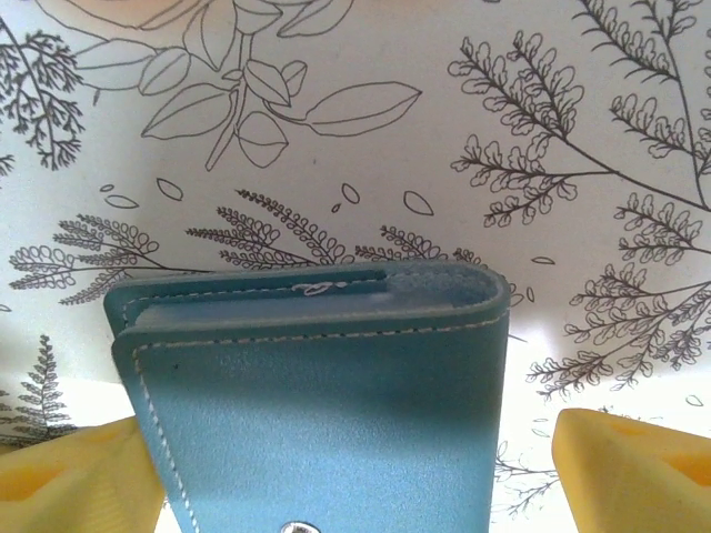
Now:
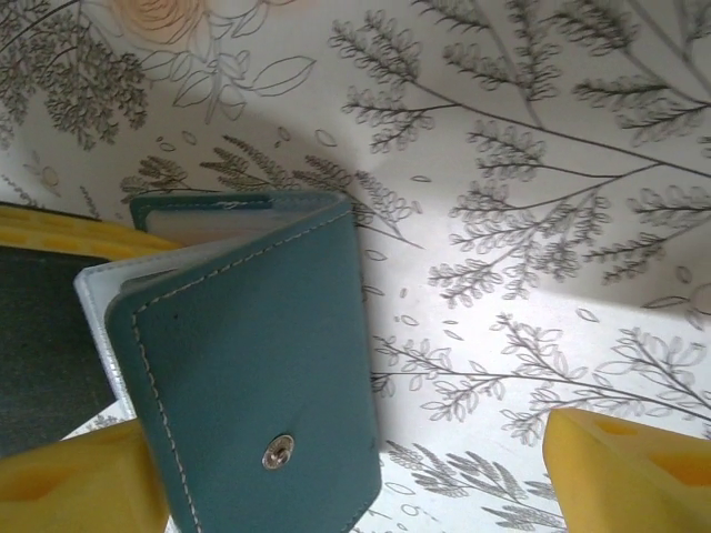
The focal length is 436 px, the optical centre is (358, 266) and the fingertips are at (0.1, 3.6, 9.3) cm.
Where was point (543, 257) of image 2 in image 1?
[666, 345]
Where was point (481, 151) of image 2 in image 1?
[627, 230]
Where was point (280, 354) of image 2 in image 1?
out of view
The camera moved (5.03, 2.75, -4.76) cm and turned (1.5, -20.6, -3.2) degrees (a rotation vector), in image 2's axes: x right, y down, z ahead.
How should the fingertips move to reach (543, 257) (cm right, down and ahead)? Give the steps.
Match in image 1: (666, 345)
Lens distortion: small
Without the rotation = (666, 345) rotated by (-1.5, 20.6, 3.2) degrees = (996, 426)
Shift in x = 996 - 543 = 453 px
Pixels from centre = 996 - 358 = 638 px
Depth = (focal length * move right - pixels from centre * move ahead) / shift = (436 * 5.03 - 638 * (-4.76)) / 453 = (2193.08 - (-3036.88)) / 453 = 5229.96 / 453 = 11.5 cm
Right of the camera = (x - centre x) * depth / focal length = (543 - 358) * 11.5 / 436 = 4.9 cm
Down from the camera = (y - centre y) * depth / focal length = (257 - 266) * 11.5 / 436 = -0.2 cm
From the fingertips = (right, down, depth) - fingertips = (4.9, -0.2, 11.5) - (0.1, 3.6, 9.3) = (4.8, -3.8, 2.2) cm
Between the fingers? no
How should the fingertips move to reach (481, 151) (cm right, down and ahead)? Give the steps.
Match in image 1: (627, 230)
Lens distortion: small
Without the rotation = (627, 230) rotated by (-1.5, 20.6, 3.2) degrees = (923, 256)
Shift in x = 923 - 481 = 442 px
Pixels from centre = 923 - 358 = 565 px
Depth = (focal length * move right - pixels from centre * move ahead) / shift = (436 * 5.03 - 565 * (-4.76)) / 442 = (2193.08 - (-2689.4)) / 442 = 4882.48 / 442 = 11.0 cm
Right of the camera = (x - centre x) * depth / focal length = (481 - 358) * 11.0 / 436 = 3.1 cm
Down from the camera = (y - centre y) * depth / focal length = (151 - 266) * 11.0 / 436 = -2.9 cm
From the fingertips = (right, down, depth) - fingertips = (3.1, -2.9, 11.0) - (0.1, 3.6, 9.3) = (3.0, -6.5, 1.7) cm
Between the fingers? no
